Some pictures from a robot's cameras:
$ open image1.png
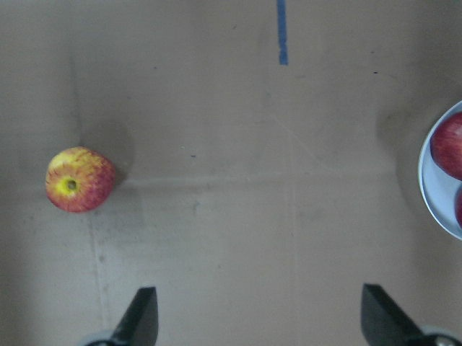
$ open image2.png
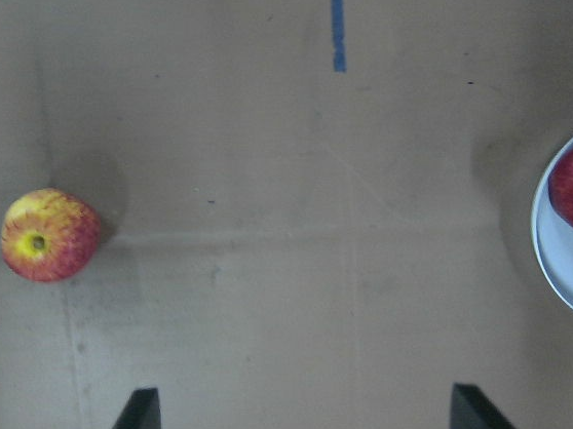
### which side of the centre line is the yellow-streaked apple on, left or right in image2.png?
left

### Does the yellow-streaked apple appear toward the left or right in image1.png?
left

